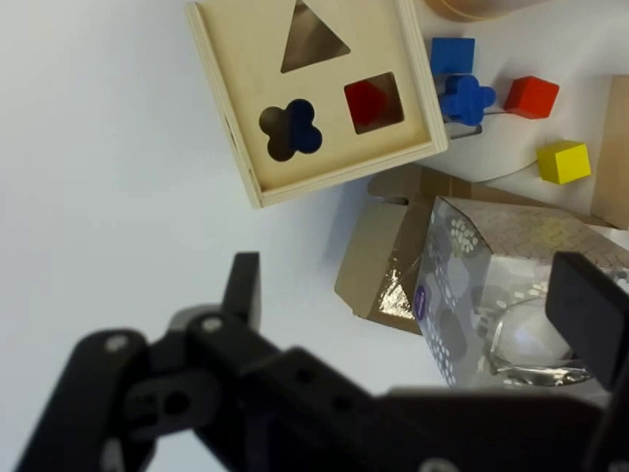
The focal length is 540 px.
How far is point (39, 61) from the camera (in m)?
0.476
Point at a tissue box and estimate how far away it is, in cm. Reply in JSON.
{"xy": [487, 297], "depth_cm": 32.3}
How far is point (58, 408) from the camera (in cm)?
9.0
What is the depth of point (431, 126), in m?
0.357
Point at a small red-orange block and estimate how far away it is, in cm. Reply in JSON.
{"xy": [533, 97], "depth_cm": 45.9}
